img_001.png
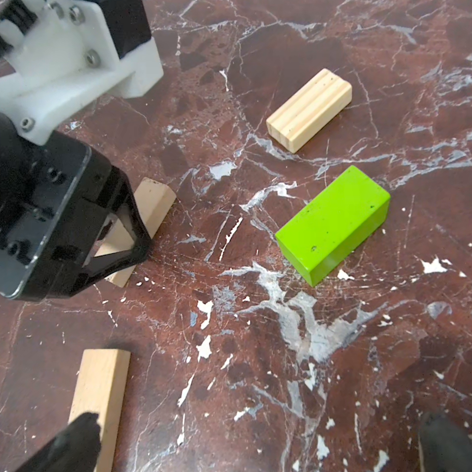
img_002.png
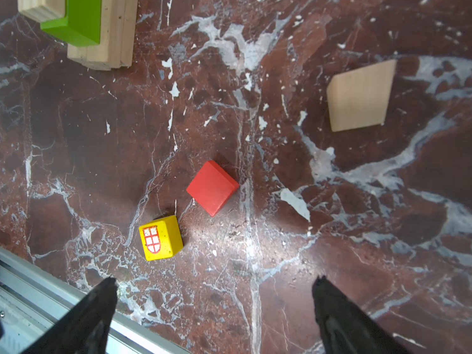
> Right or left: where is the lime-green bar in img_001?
right
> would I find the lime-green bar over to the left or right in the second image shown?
left
